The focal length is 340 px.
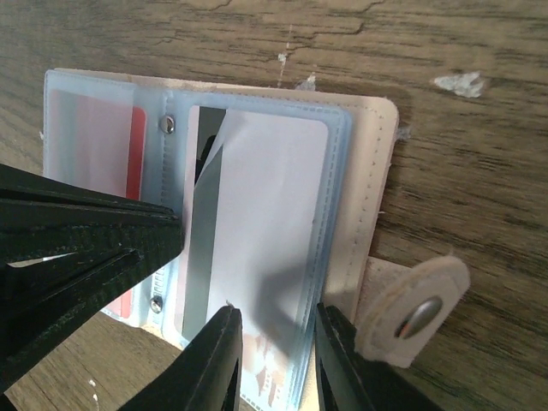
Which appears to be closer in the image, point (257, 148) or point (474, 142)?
point (474, 142)

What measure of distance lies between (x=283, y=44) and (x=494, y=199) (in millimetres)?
68

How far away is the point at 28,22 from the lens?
0.168 m

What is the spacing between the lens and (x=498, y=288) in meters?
0.076

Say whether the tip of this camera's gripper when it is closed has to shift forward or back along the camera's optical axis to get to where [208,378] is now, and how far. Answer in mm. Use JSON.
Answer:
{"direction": "back", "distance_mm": 34}

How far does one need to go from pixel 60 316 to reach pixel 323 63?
0.355ft

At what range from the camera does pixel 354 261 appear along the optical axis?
0.290 feet

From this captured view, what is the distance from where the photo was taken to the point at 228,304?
110 millimetres

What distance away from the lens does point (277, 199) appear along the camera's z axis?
0.308 ft

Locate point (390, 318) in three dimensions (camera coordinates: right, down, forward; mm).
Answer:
(27, 26, 76)

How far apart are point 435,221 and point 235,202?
56 millimetres

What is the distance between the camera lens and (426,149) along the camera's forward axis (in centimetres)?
8.0

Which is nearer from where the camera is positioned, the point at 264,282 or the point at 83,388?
the point at 264,282

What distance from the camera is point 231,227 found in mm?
105

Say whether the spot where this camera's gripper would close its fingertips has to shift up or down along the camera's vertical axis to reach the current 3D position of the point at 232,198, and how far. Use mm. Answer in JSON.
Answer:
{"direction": "up", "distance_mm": 37}

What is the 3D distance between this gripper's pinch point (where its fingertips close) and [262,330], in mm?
10

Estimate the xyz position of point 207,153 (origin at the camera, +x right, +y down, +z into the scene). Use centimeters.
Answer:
(-2.1, -1.7, 10.7)

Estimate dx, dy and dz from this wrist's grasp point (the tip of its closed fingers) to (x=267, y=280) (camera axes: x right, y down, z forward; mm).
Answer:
(-3, -12, 4)

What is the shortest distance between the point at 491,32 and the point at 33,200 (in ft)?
0.405

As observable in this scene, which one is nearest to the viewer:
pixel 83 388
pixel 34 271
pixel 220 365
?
pixel 220 365

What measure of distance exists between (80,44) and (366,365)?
168 millimetres

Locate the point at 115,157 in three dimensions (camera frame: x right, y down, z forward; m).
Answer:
(-0.059, -0.018, 0.124)

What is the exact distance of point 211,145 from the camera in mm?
106

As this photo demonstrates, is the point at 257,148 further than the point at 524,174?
Yes

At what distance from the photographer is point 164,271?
129 mm

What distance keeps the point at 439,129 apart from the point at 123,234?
0.092 m

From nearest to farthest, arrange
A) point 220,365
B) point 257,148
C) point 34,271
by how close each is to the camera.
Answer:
point 220,365 → point 257,148 → point 34,271
